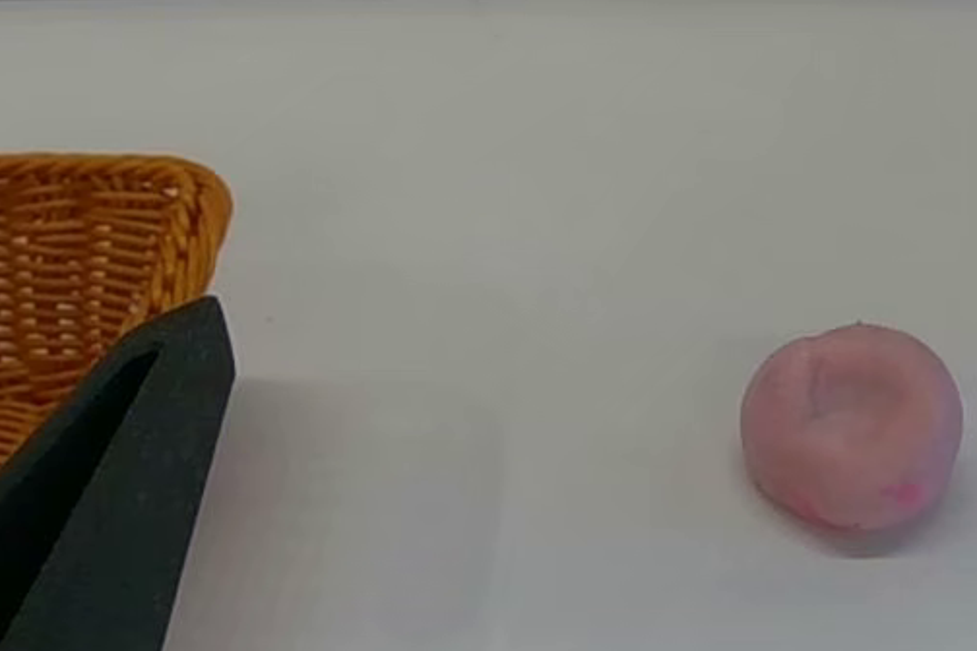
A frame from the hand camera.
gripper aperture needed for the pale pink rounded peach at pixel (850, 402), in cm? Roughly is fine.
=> Roughly 6 cm.
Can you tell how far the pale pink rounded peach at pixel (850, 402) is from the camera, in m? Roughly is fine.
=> I'd say 0.34 m.
